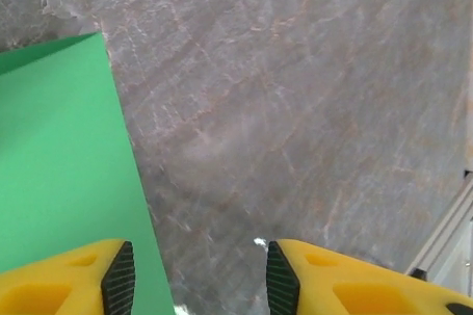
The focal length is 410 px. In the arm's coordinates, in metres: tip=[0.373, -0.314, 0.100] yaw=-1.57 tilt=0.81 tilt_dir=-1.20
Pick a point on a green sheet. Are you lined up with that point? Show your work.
Green sheet: pixel (2, 168)
Where the gripper would land, going straight down: (45, 170)
Offset right in the picture ≈ -0.023 m
Offset up in the picture ≈ 0.013 m
Picture right, in the arm's axes = (cos(yaw), sin(yaw)) = (cos(-1.57), sin(-1.57)) = (0.001, -1.000)
Picture up, in the arm's axes = (-sin(yaw), cos(yaw)) = (1.000, 0.001)
Move = offset right × picture right + offset up × picture up = -0.023 × (0.001, -1.000) + 0.013 × (1.000, 0.001) = (0.013, 0.023) m
Target = tip + move = (0.373, -0.314) + (0.013, 0.023) = (0.386, -0.291) m
Distance to move = √(0.013² + 0.023²) = 0.026 m
Lined up (within 0.02 m)? 0.026 ≥ 0.02, so no
